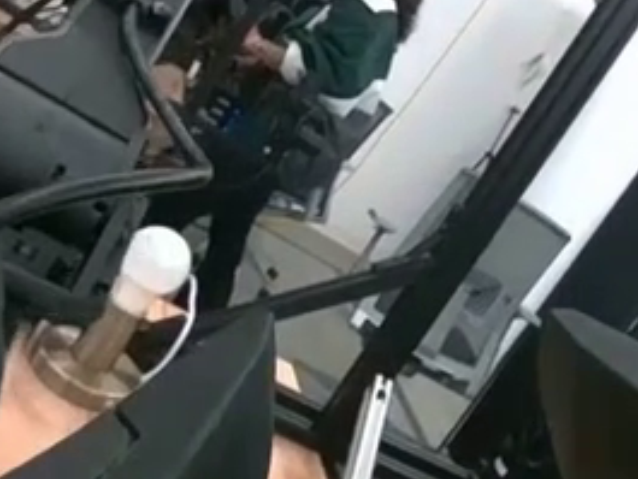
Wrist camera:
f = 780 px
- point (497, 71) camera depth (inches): 162.9
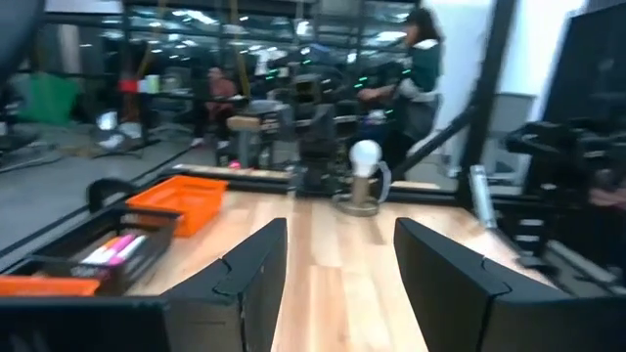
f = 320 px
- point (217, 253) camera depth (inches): 19.2
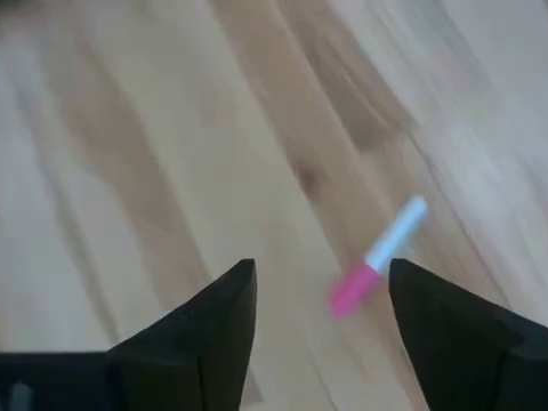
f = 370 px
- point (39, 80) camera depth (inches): 13.1
